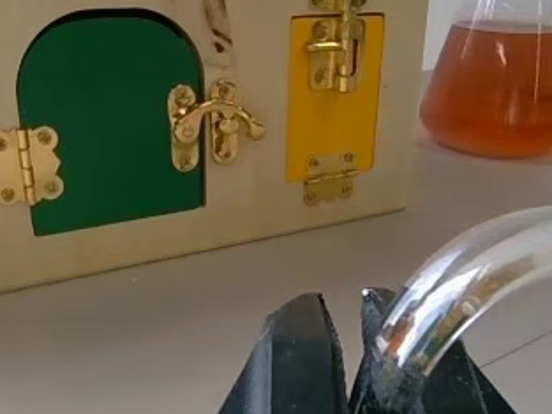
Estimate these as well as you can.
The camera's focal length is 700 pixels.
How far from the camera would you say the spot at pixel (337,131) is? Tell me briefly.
In camera coordinates, the spot at pixel (337,131) has a depth of 0.313 m.

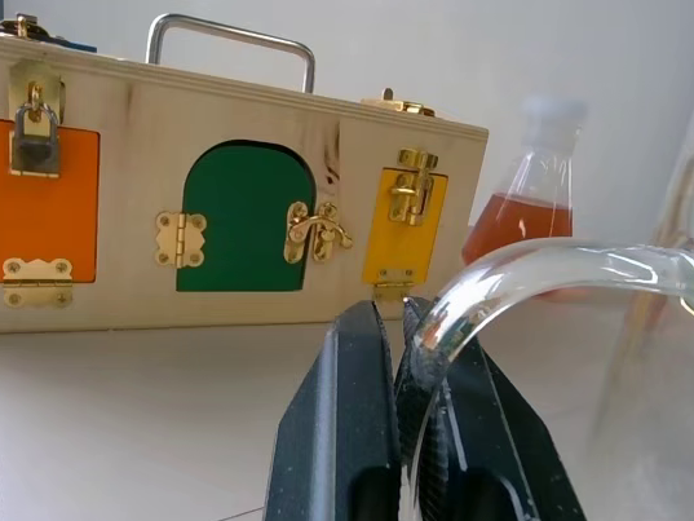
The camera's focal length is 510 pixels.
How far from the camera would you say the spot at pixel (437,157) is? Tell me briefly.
In camera coordinates, the spot at pixel (437,157) has a depth of 0.305 m.

